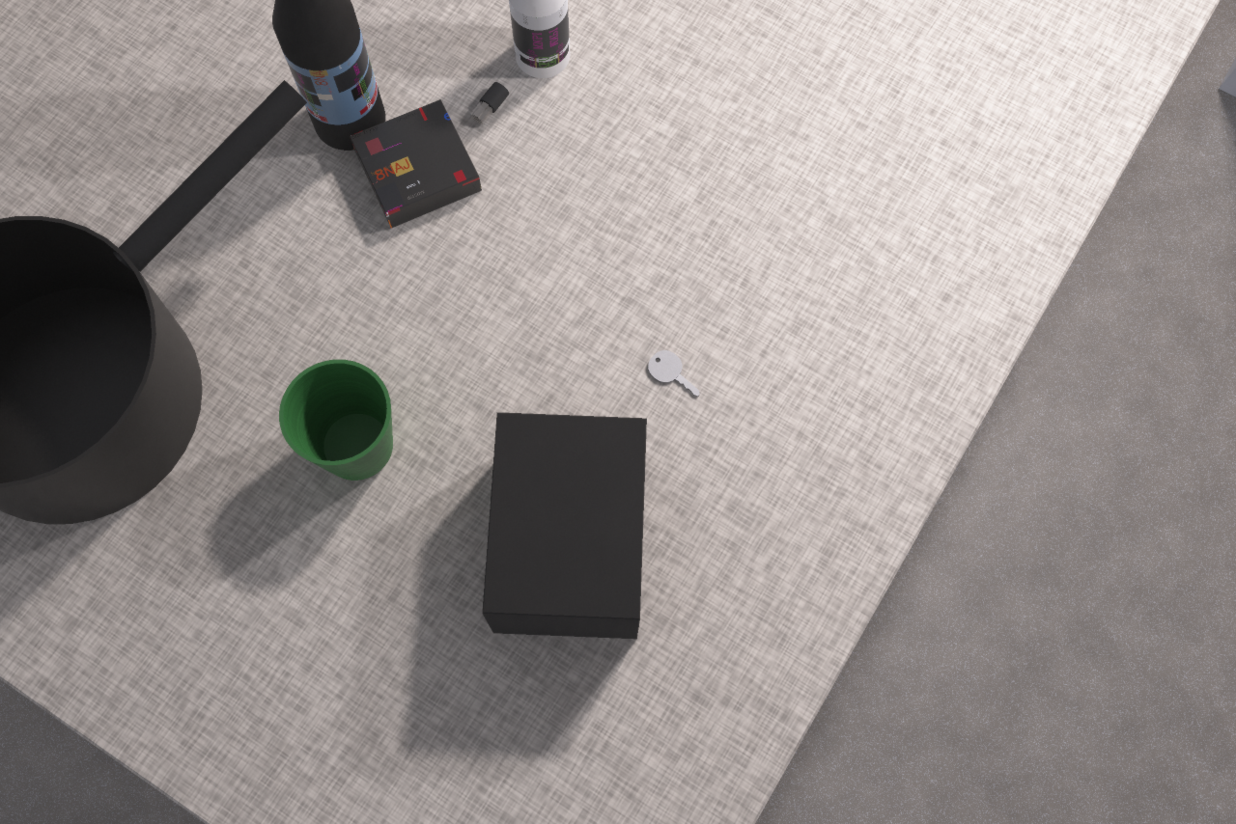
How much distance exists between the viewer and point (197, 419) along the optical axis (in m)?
0.969

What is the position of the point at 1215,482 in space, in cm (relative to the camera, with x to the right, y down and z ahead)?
(82.5, 9.8, 175.0)

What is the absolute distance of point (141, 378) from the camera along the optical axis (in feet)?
3.204

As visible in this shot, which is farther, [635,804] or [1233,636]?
[1233,636]

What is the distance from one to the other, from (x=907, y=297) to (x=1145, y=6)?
1.172 feet

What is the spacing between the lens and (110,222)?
3.357 feet

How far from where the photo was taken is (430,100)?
1061 mm

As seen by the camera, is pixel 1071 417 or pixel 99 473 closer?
pixel 99 473

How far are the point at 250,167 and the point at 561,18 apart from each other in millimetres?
282

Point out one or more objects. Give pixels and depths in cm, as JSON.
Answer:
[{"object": "box", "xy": [416, 163], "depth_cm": 101.3}, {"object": "cup", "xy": [339, 419], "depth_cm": 96.8}]

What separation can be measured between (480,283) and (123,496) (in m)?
0.313

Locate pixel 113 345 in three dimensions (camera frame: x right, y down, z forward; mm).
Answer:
(-392, -51, 985)

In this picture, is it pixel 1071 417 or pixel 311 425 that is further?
pixel 1071 417

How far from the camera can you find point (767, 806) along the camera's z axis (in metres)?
1.609

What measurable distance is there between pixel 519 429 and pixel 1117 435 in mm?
1177

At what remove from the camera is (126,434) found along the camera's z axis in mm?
864

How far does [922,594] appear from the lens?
1.697 metres

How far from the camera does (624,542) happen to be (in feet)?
2.798
